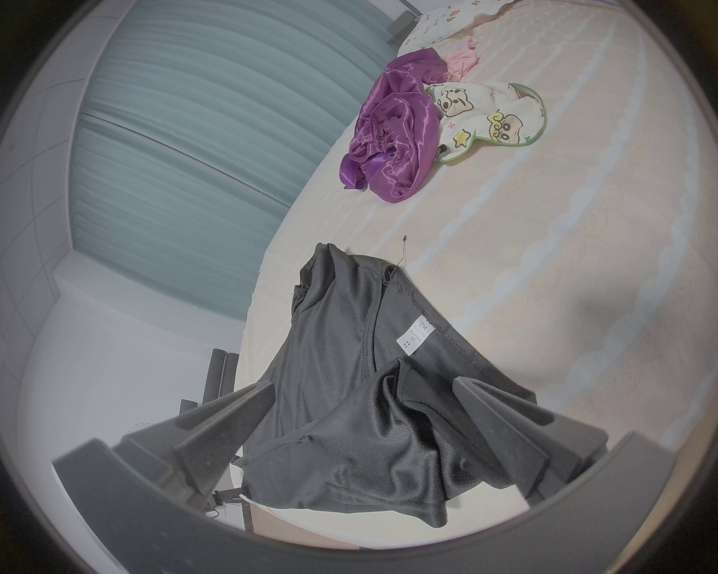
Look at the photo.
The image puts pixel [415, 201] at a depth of 22.5 cm.
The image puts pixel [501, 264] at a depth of 12.3 cm.
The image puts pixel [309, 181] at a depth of 107.1 cm.
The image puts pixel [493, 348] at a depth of 10.9 cm.
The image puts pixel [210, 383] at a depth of 155.9 cm.
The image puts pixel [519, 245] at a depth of 11.6 cm.
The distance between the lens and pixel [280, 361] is 34.6 cm.
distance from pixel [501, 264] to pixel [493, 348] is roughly 6.1 cm
